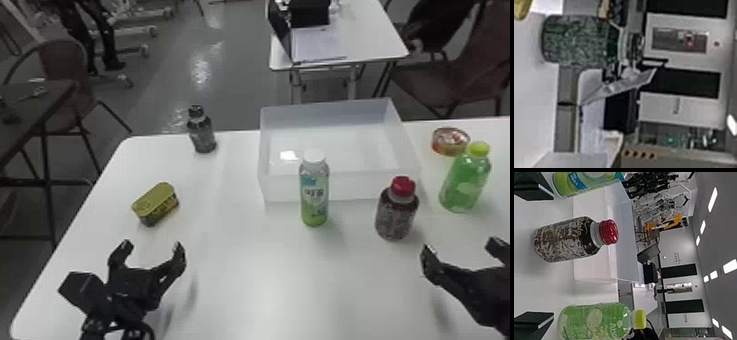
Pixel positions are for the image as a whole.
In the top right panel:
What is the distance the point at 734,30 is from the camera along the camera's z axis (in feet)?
29.131

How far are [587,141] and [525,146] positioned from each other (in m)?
0.892

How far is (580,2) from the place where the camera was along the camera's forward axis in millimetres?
4111

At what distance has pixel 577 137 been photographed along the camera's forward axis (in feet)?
4.048

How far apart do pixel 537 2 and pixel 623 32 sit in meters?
0.116

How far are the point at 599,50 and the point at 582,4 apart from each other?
3.813 metres

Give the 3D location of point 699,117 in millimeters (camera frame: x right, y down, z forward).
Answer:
(1896, 829, 9519)

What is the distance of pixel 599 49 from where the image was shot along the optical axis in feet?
1.561

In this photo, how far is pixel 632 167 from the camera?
8.120 metres

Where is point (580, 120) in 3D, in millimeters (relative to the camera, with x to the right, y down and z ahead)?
(-146, 118, 1246)

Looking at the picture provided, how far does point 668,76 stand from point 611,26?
8.996 metres

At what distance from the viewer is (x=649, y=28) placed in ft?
29.941

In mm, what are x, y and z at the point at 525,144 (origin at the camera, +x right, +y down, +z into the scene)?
(-125, 75, 480)

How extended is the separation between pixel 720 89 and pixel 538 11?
9.137m

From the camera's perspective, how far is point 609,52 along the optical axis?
1.576ft

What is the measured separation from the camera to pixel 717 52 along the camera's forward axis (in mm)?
9039

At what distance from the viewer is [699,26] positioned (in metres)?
8.954
